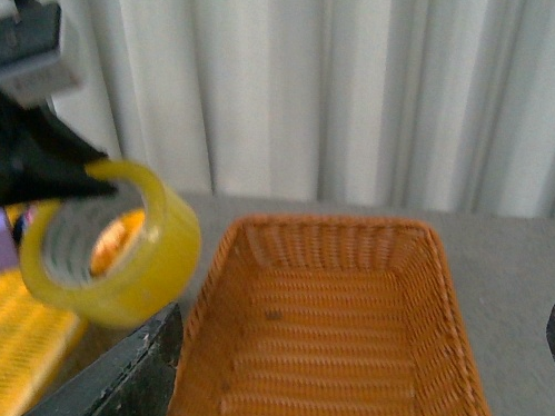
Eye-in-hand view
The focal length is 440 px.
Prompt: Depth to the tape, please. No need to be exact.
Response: Approximately 274 mm.

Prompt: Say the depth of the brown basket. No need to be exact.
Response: 413 mm, roughly.

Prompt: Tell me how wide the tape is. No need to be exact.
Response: My estimate is 116 mm.

